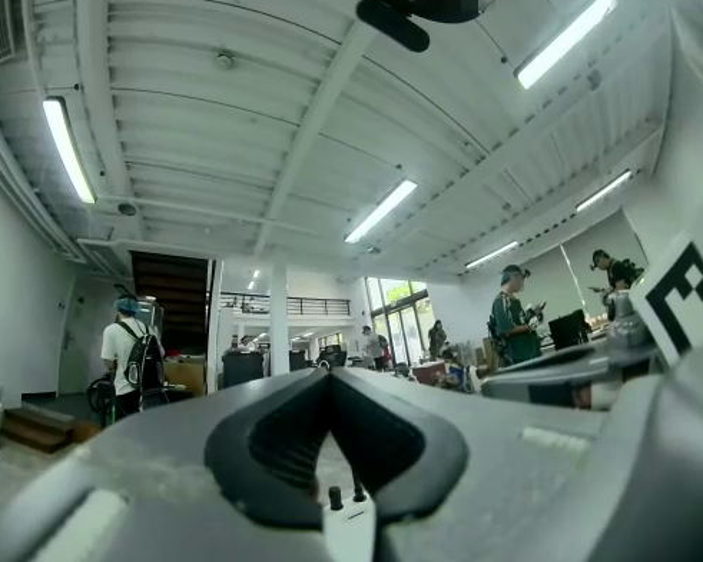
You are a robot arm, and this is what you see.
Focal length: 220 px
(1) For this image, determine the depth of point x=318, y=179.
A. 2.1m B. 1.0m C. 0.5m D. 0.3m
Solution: A.
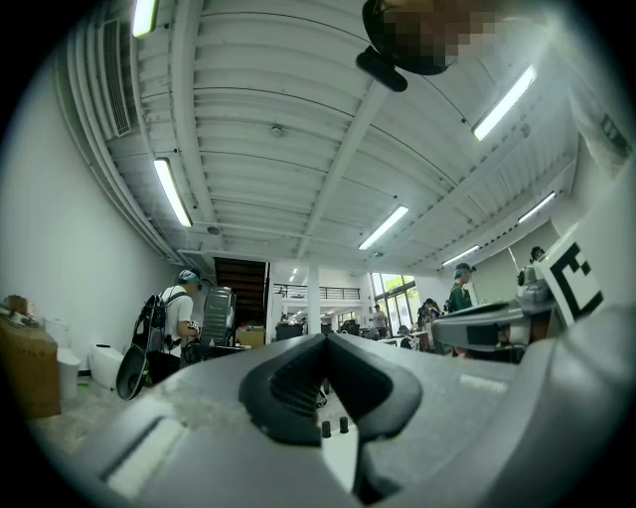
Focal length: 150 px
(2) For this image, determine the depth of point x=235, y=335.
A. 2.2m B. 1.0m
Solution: A.
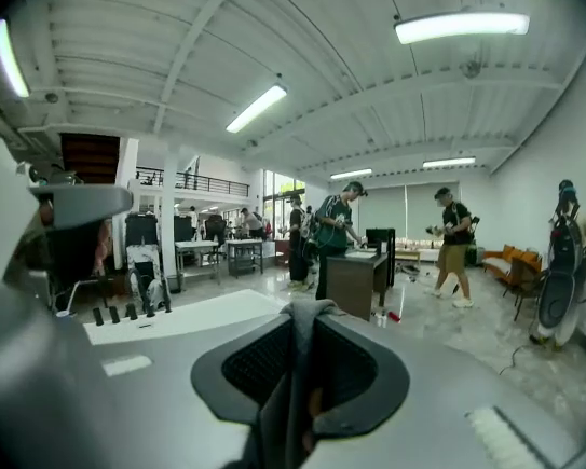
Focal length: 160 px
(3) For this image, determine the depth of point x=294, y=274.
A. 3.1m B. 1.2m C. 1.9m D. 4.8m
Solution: A.
